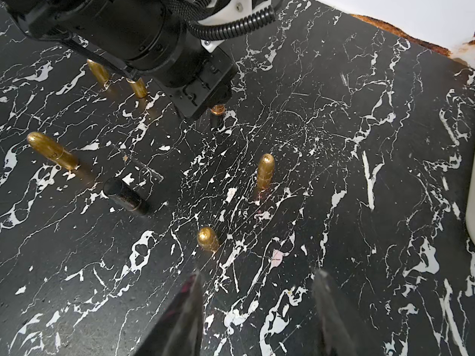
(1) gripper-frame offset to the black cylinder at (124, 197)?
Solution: Left: 140 millimeters, down: 75 millimeters, forward: 144 millimeters.
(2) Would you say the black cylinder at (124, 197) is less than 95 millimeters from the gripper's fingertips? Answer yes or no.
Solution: No.
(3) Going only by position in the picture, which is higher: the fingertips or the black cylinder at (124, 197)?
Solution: The black cylinder at (124, 197).
